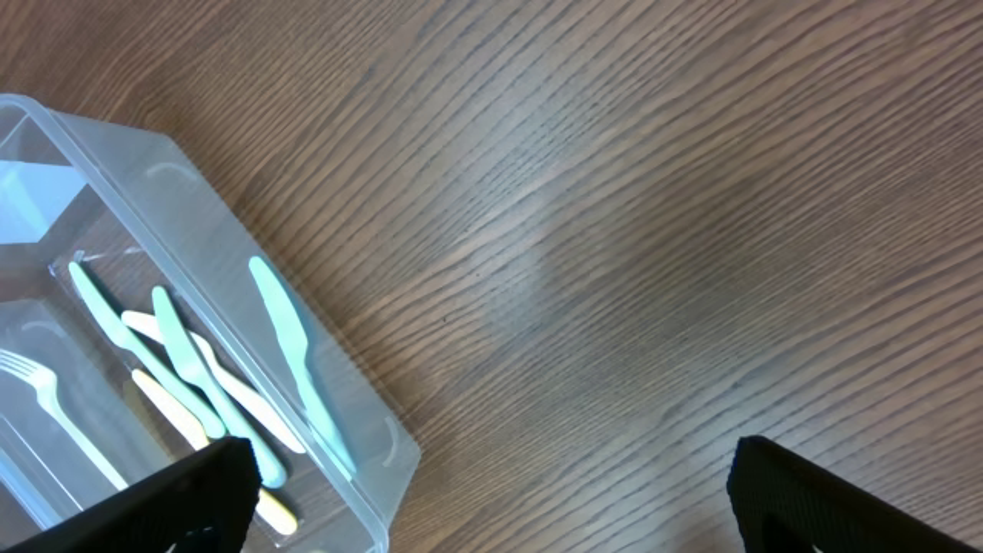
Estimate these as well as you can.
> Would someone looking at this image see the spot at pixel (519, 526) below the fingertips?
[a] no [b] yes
[b]
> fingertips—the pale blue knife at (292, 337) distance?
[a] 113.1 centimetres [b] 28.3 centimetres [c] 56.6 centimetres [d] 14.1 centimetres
[b]
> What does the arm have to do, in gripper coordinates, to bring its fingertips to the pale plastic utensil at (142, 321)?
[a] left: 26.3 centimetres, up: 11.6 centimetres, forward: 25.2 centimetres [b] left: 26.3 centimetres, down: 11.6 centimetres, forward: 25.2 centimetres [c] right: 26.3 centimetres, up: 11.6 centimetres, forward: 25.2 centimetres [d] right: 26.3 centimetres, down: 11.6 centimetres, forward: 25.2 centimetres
[b]
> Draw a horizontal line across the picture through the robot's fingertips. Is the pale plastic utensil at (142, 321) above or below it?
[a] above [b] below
[a]
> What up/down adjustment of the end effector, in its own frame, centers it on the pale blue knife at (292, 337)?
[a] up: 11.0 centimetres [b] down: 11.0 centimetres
[b]
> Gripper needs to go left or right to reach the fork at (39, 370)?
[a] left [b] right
[a]
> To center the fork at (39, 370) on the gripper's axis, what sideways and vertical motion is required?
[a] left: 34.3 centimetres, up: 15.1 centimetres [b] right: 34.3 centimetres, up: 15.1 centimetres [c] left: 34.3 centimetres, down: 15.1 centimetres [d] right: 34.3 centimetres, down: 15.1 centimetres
[c]
